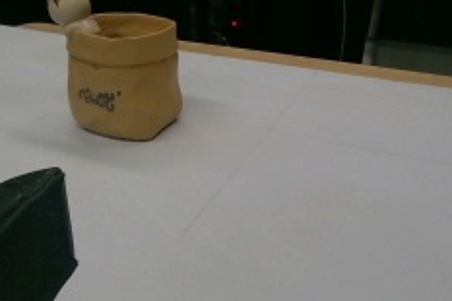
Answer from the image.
Prompt: Any idea how wide the tan pot near (123, 80) is?
A. 7.8 cm
B. 1.9 cm
C. 4.9 cm
D. 3.0 cm
Response: A

Prompt: Work out how far the tan pot near (123, 80) is from the camera's viewpoint.
A. 118.0 cm
B. 58.0 cm
C. 28.6 cm
Response: C

